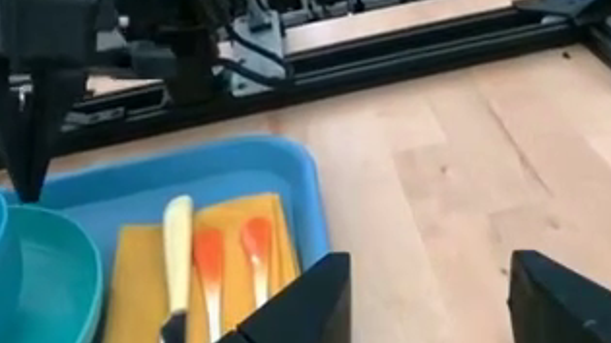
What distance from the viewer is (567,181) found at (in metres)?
0.414

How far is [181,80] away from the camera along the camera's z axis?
56.8 cm

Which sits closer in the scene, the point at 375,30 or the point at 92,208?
the point at 92,208

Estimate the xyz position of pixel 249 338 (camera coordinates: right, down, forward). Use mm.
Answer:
(-6, 19, 73)

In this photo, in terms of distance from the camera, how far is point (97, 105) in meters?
0.614

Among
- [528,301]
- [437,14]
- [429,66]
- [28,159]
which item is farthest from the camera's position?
[437,14]

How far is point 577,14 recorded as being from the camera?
552 mm

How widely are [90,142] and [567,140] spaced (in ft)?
1.339

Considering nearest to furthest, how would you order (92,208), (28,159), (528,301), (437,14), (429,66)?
(528,301) < (28,159) < (92,208) < (429,66) < (437,14)

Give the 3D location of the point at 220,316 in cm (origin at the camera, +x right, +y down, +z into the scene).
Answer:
(-4.8, 8.4, 36.9)

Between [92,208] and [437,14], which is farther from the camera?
[437,14]

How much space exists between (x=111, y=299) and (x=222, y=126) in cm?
21.7

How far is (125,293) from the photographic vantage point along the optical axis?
1.315 feet

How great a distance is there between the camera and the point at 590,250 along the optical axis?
361 millimetres

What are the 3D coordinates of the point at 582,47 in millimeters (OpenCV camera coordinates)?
(258, -116, 556)

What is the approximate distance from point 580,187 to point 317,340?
0.382 m

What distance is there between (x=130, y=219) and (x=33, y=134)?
0.106 m

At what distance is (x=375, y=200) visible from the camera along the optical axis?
44.4 centimetres

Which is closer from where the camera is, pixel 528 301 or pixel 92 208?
pixel 528 301

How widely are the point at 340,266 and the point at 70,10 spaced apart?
300 millimetres

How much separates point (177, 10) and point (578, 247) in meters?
0.358

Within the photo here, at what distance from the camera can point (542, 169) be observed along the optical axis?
0.430 metres

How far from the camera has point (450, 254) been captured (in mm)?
385
